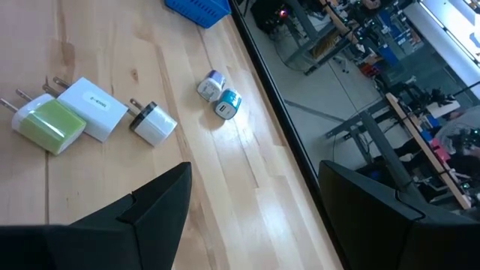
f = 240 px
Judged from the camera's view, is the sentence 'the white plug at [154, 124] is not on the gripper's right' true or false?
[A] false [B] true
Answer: B
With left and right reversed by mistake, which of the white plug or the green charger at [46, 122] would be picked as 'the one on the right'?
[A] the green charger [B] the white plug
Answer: A
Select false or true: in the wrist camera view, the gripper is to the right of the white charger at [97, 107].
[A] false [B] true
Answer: B
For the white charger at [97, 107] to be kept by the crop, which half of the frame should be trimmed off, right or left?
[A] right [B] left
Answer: A
